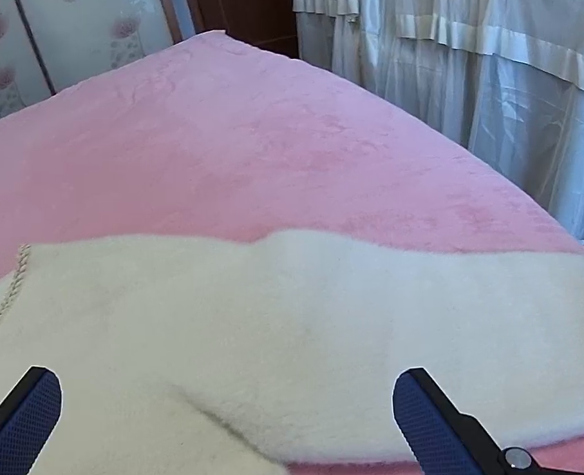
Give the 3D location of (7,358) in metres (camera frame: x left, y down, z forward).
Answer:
(0.249, 0.107, 0.273)

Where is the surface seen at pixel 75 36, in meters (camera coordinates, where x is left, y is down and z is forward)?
(1.047, -1.055, 1.609)

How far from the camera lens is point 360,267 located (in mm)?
298

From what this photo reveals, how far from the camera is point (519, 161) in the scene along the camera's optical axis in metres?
0.879

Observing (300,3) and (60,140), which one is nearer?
(60,140)

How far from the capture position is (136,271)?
333mm

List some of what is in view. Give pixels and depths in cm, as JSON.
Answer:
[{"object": "pink bed", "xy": [225, 145], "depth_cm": 52.1}, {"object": "white fleece garment", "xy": [289, 312], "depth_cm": 27.0}]

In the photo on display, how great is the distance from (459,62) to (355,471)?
39.44 inches

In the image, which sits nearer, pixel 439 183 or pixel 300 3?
pixel 439 183

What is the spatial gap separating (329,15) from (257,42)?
4.502ft

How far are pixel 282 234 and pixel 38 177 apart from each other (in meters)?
0.516

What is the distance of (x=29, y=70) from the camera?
62.49 inches

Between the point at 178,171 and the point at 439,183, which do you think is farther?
the point at 178,171

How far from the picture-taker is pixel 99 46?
1.696 metres

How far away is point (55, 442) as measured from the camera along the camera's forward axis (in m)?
0.210

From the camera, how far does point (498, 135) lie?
0.894 metres

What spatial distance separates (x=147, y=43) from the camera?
1801 mm

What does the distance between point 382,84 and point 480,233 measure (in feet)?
3.337
